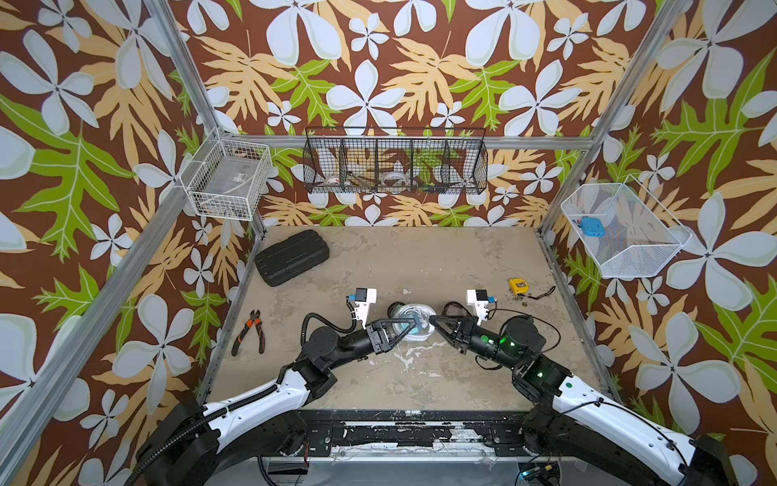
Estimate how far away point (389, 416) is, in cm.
81.2
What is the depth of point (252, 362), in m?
0.893
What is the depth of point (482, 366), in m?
0.638
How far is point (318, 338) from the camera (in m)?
0.570
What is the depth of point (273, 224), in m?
1.263
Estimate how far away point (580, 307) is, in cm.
106.2
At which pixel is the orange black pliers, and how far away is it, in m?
(254, 315), 0.976 m
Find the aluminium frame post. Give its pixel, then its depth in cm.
(217, 128), 90.4 cm
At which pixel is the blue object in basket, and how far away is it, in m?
(593, 227), 0.870 m
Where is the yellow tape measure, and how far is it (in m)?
(519, 286), 1.039 m
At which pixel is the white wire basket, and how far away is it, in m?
(224, 179), 0.869 m
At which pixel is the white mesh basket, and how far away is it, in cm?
(628, 233), 83.1 cm
